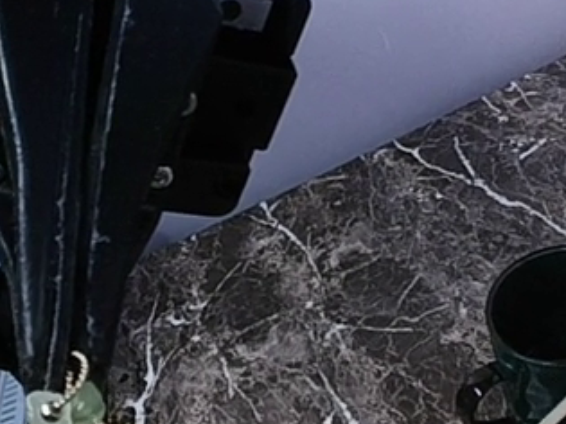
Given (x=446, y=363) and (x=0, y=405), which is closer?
(x=446, y=363)

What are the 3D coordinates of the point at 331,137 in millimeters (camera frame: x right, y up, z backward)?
(57, 87, -714)

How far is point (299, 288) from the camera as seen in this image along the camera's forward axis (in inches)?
21.21

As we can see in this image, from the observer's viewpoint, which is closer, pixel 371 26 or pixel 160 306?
pixel 160 306

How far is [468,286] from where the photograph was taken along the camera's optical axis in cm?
46.6

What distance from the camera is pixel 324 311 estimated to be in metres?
0.506

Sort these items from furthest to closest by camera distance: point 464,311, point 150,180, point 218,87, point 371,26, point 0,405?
point 371,26 → point 0,405 → point 464,311 → point 218,87 → point 150,180

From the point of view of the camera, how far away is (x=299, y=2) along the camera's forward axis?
0.146m

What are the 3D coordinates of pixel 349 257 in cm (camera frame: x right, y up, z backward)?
(5.9, -4.1, -54.7)

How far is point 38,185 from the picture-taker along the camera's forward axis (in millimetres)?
91

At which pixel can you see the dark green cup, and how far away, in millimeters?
(561, 322), 362 millimeters

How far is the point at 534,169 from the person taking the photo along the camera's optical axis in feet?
1.783

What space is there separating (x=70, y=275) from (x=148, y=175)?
2.2cm

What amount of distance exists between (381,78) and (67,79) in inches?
24.76

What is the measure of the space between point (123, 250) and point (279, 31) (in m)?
0.080

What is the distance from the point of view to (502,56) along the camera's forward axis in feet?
2.375

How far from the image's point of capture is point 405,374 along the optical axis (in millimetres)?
423

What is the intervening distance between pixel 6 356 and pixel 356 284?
0.293 metres

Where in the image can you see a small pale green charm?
(60, 410)
